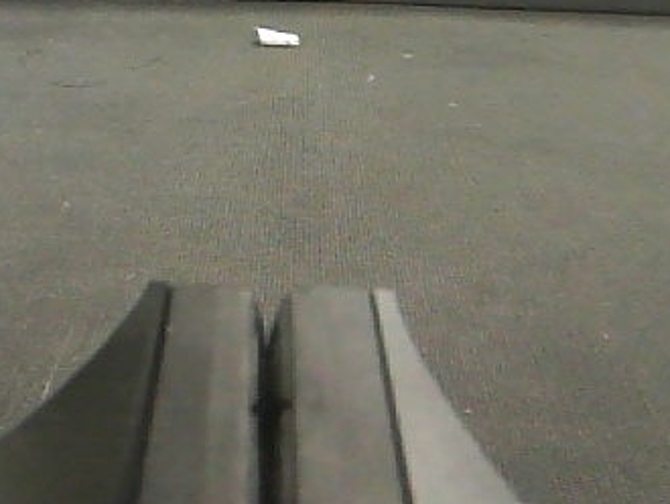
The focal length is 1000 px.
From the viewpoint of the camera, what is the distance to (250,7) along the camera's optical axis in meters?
0.89

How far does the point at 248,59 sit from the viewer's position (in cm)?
74.9

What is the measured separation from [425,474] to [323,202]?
1.436 ft

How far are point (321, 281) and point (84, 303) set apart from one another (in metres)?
0.10

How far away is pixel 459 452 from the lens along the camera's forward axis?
0.09m

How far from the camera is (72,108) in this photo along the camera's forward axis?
63.6cm

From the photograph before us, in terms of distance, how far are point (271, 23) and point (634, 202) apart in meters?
0.40

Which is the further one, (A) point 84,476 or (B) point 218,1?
(B) point 218,1

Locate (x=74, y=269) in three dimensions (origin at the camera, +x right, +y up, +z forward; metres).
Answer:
(-0.116, -0.008, 0.441)

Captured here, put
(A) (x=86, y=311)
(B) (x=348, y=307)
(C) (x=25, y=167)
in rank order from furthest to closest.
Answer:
(C) (x=25, y=167) > (A) (x=86, y=311) > (B) (x=348, y=307)

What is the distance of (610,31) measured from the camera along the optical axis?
884 millimetres

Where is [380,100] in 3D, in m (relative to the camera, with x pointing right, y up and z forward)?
(0.031, 0.103, 0.680)

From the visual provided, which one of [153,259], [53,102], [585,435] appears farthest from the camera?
[53,102]

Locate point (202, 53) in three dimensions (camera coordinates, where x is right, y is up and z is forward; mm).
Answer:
(-102, 153, 760)

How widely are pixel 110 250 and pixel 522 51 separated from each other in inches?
18.07

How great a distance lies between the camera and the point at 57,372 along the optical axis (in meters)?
0.38

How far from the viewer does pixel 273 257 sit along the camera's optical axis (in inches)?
18.30

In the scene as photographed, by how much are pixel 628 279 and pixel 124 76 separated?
387 mm

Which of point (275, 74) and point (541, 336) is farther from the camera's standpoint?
point (275, 74)

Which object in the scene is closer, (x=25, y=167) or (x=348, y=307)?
(x=348, y=307)

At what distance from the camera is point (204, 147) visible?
0.58m

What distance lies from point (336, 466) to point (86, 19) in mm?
807

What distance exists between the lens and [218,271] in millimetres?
451
